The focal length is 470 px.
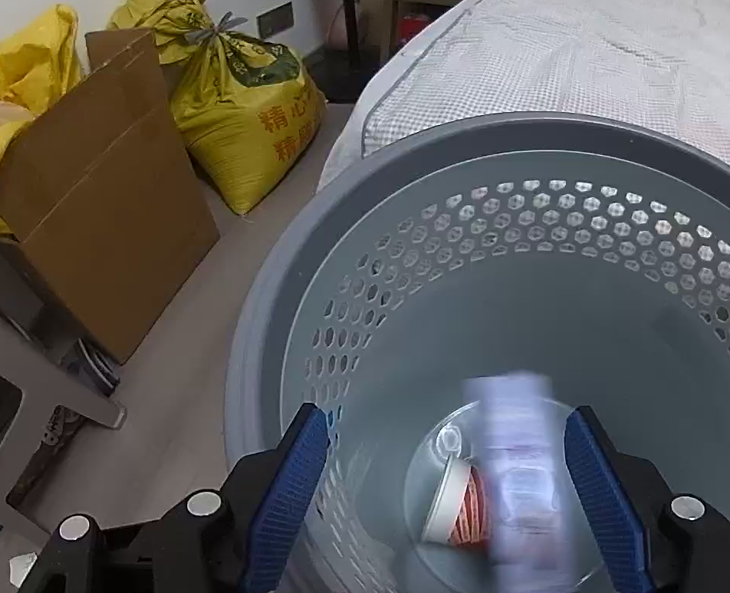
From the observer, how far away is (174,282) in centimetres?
100.4

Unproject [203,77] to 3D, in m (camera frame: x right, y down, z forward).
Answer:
(-0.413, -0.523, 1.017)

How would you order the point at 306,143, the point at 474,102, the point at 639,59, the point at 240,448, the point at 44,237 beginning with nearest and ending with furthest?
the point at 240,448 < the point at 474,102 < the point at 639,59 < the point at 44,237 < the point at 306,143

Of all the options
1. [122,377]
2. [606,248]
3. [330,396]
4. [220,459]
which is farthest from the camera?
[122,377]

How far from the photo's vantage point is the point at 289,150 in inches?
45.46

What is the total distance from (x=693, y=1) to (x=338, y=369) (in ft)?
3.75

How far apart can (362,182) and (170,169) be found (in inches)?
32.05

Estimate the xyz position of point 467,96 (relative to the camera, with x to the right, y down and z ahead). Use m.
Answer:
(0.101, -0.209, 0.449)

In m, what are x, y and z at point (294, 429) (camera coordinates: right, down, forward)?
(-0.017, 0.030, 0.105)

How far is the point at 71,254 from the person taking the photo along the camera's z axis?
0.71 m

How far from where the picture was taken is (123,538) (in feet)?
0.24

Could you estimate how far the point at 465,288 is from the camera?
27.5 centimetres

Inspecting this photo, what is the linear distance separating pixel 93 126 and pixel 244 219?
0.53m

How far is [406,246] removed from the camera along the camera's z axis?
0.23 metres

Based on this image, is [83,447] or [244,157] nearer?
[83,447]

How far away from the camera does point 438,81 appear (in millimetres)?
481

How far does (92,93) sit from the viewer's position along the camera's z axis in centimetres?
61.6

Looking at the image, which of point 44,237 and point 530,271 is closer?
point 530,271

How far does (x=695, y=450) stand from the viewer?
8.69 inches

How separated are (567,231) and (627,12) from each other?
0.68 metres

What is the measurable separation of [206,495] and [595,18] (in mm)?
804

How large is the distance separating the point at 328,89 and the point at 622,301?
139.1cm

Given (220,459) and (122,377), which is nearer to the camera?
(220,459)
